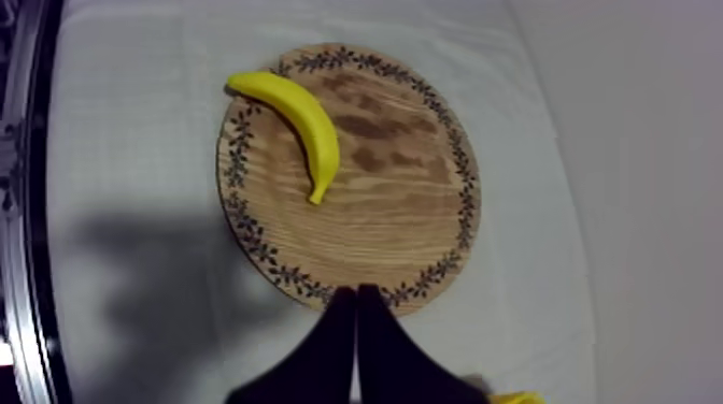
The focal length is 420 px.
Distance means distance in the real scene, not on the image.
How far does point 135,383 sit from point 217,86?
0.29m

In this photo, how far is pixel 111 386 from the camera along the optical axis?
0.916ft

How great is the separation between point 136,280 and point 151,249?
0.03 metres

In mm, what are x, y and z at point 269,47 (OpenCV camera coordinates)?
(-111, -167, 417)

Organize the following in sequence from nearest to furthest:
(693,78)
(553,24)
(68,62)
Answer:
(68,62) → (693,78) → (553,24)

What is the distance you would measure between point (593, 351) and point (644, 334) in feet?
0.29

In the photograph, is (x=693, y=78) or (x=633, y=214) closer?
(x=693, y=78)

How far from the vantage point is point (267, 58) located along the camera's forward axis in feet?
1.36

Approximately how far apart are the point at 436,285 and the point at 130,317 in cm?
30.3

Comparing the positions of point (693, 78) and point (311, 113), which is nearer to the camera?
point (311, 113)

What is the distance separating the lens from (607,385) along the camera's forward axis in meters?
0.55

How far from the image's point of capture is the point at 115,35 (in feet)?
1.11

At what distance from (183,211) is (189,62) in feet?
0.49

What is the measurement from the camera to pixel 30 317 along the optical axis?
0.840 feet

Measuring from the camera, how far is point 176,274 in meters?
0.33

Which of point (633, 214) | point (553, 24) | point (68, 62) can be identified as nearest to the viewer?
point (68, 62)

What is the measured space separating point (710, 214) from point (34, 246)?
763 mm

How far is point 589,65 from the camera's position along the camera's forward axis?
56.2 cm

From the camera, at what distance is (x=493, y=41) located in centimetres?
59.8

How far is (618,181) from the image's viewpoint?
0.55m

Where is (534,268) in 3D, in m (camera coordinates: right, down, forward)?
(0.217, 0.086, 0.530)

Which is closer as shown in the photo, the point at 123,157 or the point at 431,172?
the point at 123,157

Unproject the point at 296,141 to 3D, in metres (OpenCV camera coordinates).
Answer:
(-0.076, -0.062, 0.409)
